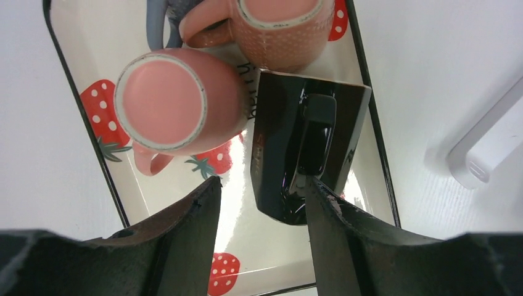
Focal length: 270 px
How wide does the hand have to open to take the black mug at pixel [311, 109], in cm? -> ~7.5cm.
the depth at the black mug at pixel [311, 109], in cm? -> ~17.8cm.
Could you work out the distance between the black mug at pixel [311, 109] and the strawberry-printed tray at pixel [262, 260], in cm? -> ~17.8cm.
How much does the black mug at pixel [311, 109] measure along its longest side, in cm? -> ~11.0cm.
